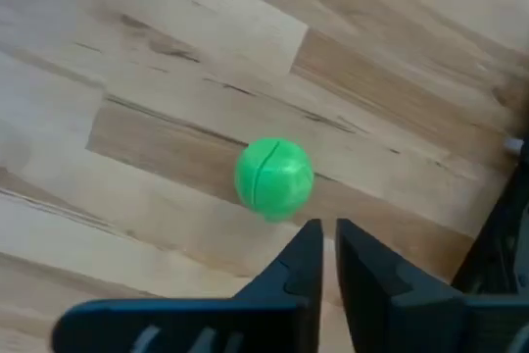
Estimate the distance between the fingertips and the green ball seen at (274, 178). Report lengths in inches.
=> about 3.0 in
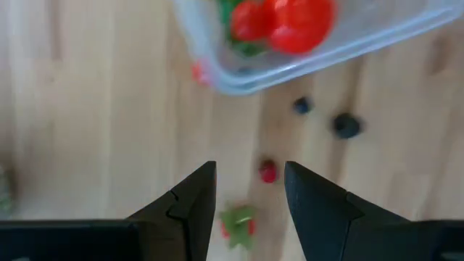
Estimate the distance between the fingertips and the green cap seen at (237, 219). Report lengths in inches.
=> about 5.5 in
